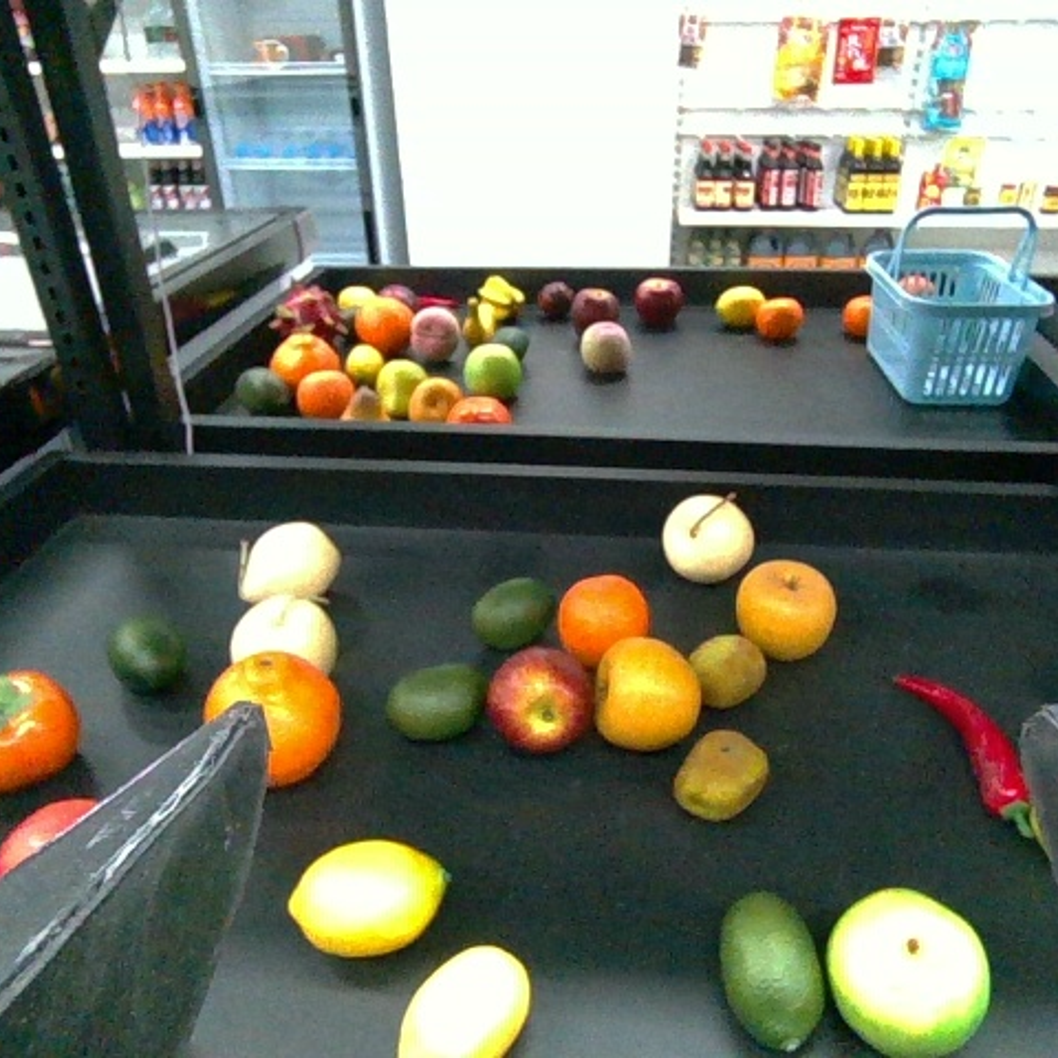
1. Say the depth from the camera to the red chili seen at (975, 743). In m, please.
About 0.662m from the camera.
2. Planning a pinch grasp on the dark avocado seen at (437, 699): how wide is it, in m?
0.076m or so.
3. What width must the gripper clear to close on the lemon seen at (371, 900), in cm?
My estimate is 8.3cm.
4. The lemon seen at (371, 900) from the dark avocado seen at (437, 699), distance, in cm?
Just about 18.6cm.
